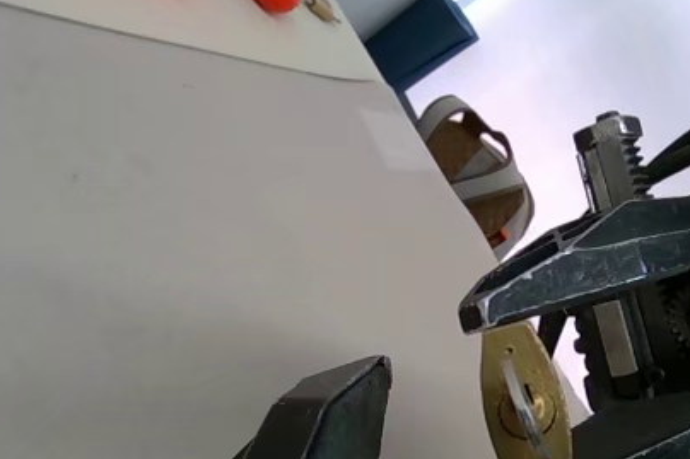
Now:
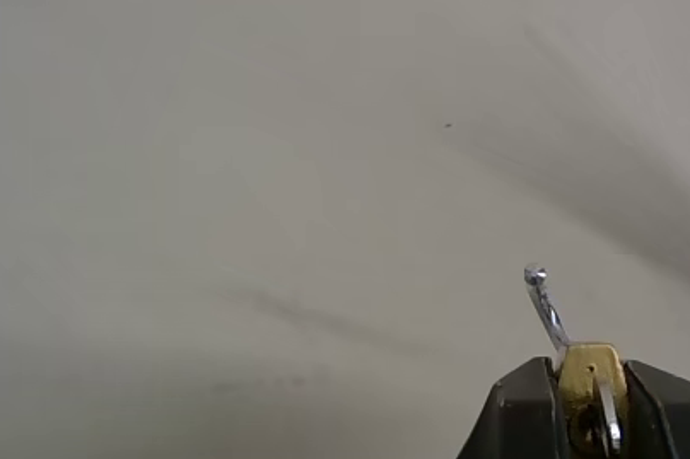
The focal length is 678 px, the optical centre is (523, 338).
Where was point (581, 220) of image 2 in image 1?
[151, 392]
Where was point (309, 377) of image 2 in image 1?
out of view
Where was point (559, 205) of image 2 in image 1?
[111, 382]
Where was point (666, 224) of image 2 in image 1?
[296, 360]
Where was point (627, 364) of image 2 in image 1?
on the gripper
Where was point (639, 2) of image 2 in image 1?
[266, 113]
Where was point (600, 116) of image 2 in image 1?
[193, 254]
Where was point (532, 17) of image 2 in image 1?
[80, 153]
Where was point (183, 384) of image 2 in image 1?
out of view
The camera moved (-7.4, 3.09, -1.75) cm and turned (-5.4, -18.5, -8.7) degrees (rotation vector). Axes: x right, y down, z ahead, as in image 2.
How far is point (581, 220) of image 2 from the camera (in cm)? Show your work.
Same point in image 1: (151, 392)
Lens distortion: small
Without the rotation = (151, 392) rotated by (5.4, 18.5, 8.7) degrees = (401, 290)
Disparity in x = 401 - 581 = -180 px
Pixels from centre = 401 - 523 = -122 px
Depth = (focal length * move right - pixels from centre * move ahead) / disparity = (678 * (-7.4) - (-122) * (-1.75)) / (-180) = (-5017.2 - 213.5) / (-180) = -5230.7 / (-180) = 29.1 cm
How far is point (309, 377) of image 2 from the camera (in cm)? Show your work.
Same point in image 1: out of view, so can't triangulate
Depth ≈ 15.8 cm
